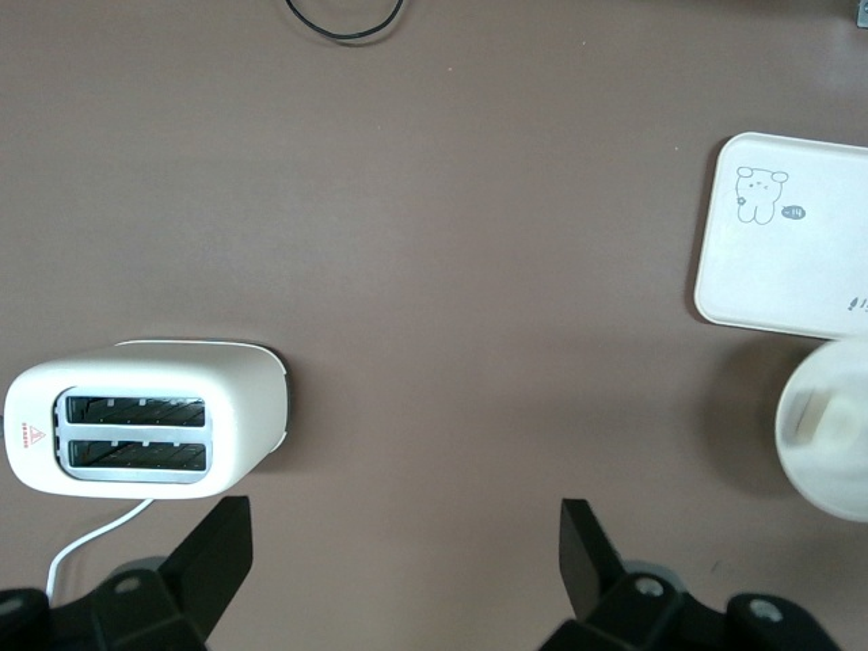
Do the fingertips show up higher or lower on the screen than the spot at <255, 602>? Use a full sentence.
In the picture, the fingertips appear higher than the spot at <255, 602>.
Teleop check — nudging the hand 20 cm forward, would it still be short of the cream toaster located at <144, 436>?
yes
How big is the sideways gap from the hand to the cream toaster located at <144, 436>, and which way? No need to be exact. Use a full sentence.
Lining my fingers up with the cream toaster located at <144, 436> takes a sideways move of 27 cm left.
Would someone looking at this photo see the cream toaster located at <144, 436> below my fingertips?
No.
